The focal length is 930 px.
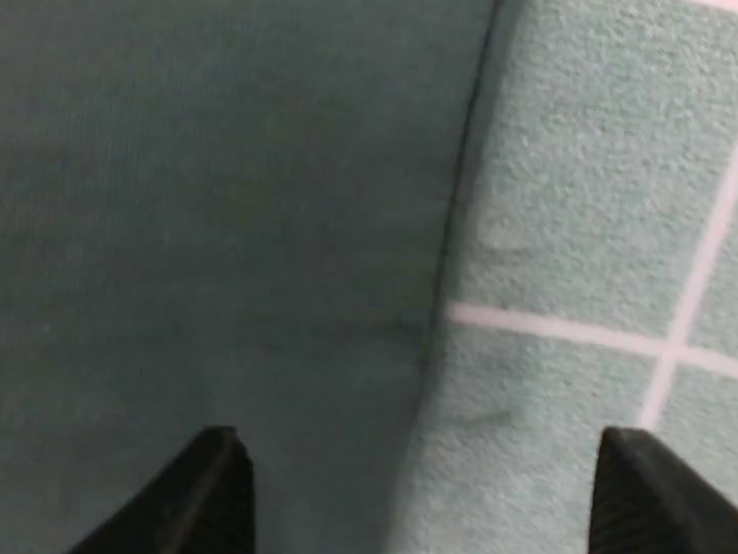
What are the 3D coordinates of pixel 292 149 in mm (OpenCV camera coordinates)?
(-10, -17, 122)

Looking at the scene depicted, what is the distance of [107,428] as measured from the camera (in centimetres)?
13.5

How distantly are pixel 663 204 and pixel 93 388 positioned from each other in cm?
8.4

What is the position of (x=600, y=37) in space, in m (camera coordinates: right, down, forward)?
(0.030, -0.031, 0.120)

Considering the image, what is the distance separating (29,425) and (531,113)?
0.082m

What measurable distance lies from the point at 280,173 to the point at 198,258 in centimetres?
1.6

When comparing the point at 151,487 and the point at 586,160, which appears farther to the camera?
the point at 586,160

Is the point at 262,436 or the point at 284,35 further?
the point at 262,436

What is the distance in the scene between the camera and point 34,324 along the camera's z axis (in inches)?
5.04

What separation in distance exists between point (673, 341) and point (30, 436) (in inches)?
3.71

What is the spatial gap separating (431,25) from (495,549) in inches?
3.27

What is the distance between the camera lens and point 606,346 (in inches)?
5.43

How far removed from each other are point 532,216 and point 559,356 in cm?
2.3

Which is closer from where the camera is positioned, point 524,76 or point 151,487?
point 151,487

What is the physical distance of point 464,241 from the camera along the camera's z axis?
13.0 centimetres

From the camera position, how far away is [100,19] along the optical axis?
0.114 m

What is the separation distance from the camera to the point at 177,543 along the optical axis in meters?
0.086

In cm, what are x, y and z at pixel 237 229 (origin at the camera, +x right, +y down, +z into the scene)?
(-1.8, -0.6, 12.6)

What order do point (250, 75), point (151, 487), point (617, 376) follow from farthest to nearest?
point (617, 376)
point (250, 75)
point (151, 487)

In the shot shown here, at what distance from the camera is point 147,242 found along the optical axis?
0.125 metres

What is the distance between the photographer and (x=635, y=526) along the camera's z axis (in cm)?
10.0

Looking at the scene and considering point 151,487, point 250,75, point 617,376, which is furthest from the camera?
point 617,376

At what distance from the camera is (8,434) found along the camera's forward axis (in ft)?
0.438
